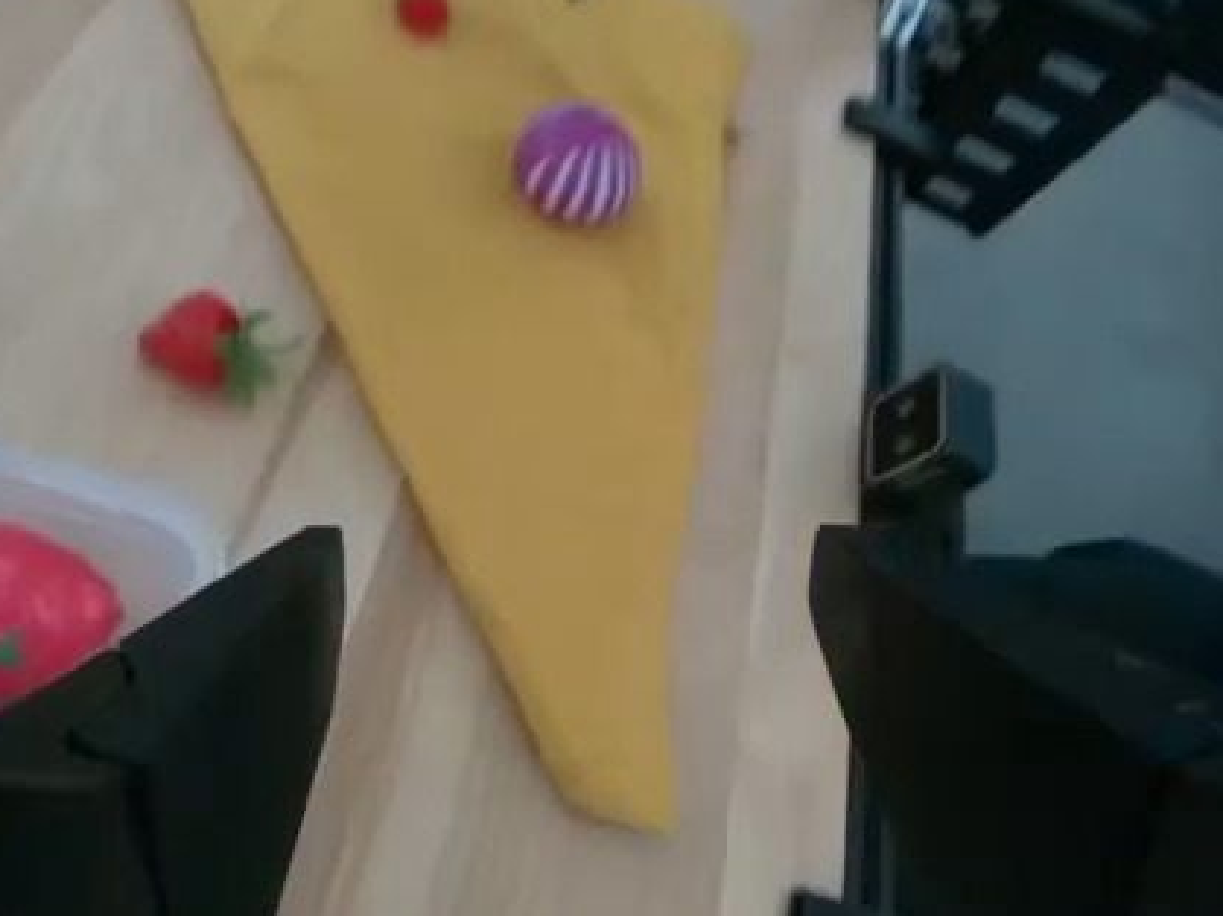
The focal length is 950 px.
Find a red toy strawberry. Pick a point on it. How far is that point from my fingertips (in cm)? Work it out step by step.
Where the fingertips would meet: pixel (588, 575), depth ≈ 11.0 cm
Red toy strawberry: pixel (197, 342), depth ≈ 31.2 cm
Ahead = object depth - fingertip depth = 31.2 - 11.0 = 20.2 cm
Right of the fingertips ≈ -11.1 cm
Down from the fingertips ≈ -4.1 cm
Total distance = √(ahead² + right² + down²) = √(20.2² + (-11.1)² + (-4.1)²) = 23.4 cm
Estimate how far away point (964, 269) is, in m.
1.82
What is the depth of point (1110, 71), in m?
0.66
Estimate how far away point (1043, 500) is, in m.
1.59
